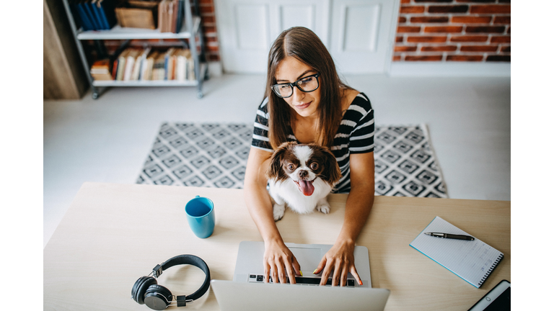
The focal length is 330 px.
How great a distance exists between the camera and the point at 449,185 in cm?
216

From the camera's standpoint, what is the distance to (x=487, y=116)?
269 cm

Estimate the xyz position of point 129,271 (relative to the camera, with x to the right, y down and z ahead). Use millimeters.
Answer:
(-413, 325, 911)

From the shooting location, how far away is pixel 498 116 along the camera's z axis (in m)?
2.70

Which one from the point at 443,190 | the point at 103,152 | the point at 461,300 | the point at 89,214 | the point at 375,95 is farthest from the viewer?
the point at 375,95

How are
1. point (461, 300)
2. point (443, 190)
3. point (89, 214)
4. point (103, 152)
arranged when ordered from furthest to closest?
point (103, 152) → point (443, 190) → point (89, 214) → point (461, 300)

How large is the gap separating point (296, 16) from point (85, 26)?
182cm

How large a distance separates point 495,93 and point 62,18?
388 cm

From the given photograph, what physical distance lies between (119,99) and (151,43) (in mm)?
640

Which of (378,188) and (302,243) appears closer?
(302,243)

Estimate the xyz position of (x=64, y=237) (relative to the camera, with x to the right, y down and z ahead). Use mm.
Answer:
(-659, 256, 1008)

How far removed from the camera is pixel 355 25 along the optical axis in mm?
3041

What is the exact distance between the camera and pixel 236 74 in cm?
343

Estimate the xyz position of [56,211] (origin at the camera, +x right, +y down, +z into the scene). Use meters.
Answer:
(-1.39, 0.35, 2.05)

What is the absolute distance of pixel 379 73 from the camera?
130 inches

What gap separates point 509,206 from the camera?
105 centimetres

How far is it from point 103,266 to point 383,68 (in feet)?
10.1

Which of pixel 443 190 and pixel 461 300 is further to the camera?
pixel 443 190

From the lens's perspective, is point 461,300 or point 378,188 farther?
point 378,188

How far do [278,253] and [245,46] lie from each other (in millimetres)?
2737

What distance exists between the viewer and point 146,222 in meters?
1.04

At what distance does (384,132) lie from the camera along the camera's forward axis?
2.59 meters

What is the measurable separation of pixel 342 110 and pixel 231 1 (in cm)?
238
